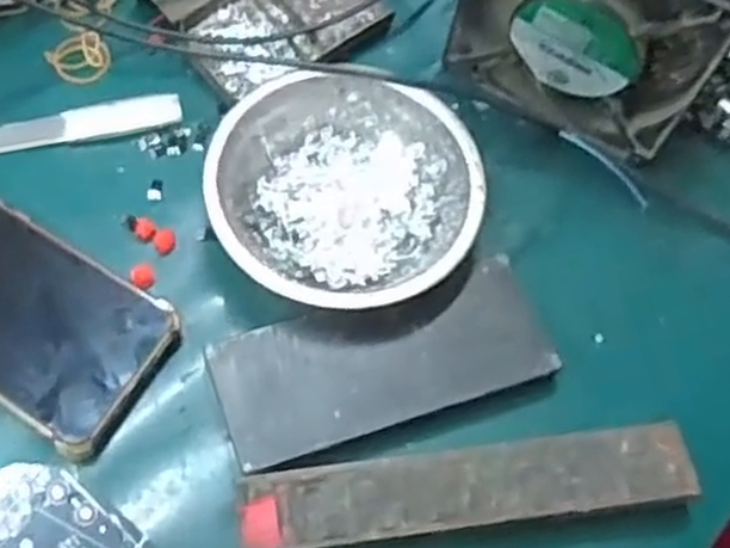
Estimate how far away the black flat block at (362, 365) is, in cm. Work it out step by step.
Edge pixels: (221, 413), (535, 312)
Real size ≈ 15.0 cm
Size in the image = √((535 − 221)² + (413 − 312)²) = 330 px
Focal length ≈ 920 px
Distance = focal length × real size ÷ size in the image = 920 × 15.0 ÷ 330 = 41.8 cm
